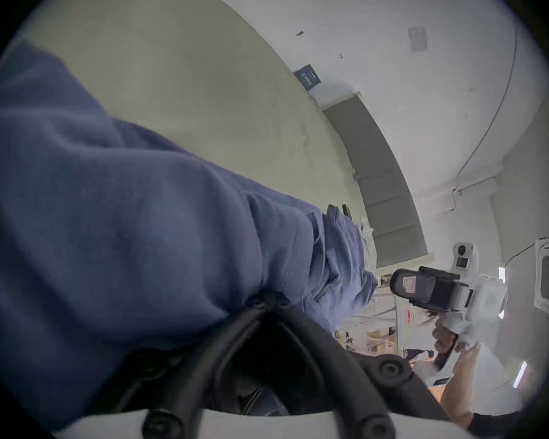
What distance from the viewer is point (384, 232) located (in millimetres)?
805

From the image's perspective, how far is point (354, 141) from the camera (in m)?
0.963

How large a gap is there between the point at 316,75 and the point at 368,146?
0.603m

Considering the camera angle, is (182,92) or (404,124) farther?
(404,124)

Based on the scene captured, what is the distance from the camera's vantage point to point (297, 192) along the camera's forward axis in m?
0.247

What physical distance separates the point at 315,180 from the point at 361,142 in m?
0.850

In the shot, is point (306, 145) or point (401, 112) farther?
point (401, 112)

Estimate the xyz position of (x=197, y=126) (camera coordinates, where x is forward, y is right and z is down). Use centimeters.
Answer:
(11.9, -6.0, -7.3)

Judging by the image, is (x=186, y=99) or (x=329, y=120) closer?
(x=186, y=99)

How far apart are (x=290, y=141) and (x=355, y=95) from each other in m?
1.207

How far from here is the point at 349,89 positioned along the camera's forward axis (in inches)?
40.57

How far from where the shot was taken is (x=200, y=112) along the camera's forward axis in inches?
4.93

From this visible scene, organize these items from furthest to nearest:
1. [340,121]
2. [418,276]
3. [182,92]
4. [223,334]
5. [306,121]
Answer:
[340,121], [306,121], [418,276], [182,92], [223,334]

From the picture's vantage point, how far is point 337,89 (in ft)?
3.394

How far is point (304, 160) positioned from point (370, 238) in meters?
0.657

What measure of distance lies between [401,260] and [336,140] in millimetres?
709

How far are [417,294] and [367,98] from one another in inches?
61.27

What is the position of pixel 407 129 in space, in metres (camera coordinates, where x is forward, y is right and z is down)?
(1.443, 1.481, -1.001)

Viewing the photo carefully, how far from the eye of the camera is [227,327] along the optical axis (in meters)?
0.069

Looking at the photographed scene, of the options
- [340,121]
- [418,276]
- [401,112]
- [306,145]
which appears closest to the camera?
[418,276]

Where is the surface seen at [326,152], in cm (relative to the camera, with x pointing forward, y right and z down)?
(53.6, 16.9, -21.8)

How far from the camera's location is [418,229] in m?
0.716

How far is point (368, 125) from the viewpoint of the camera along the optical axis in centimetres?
93.3
